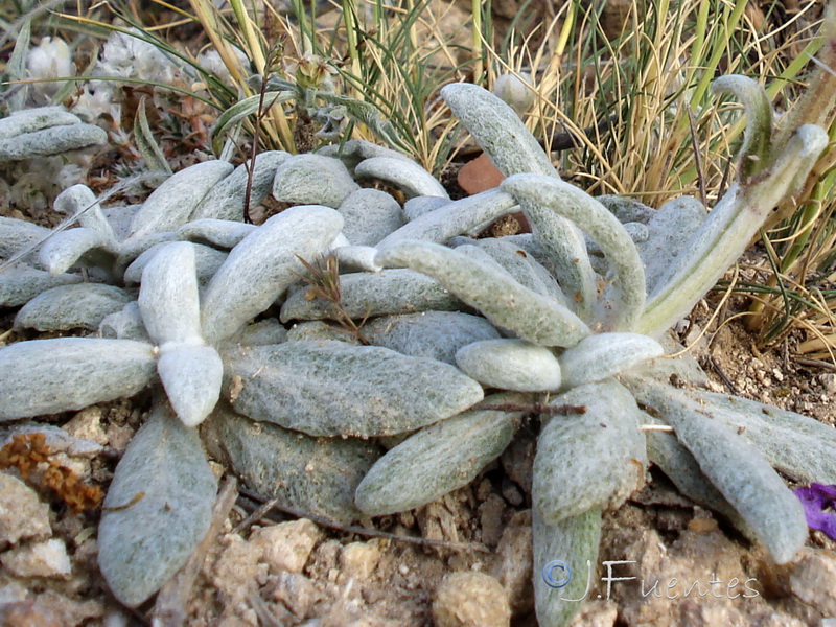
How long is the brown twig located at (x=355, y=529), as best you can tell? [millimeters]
About 38 mm
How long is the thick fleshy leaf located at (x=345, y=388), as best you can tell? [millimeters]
About 40 mm
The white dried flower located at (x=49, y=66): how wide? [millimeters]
About 11 mm
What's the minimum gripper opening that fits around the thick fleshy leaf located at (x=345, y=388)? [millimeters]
About 14 mm
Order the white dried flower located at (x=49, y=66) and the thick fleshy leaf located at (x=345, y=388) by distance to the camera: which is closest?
The thick fleshy leaf
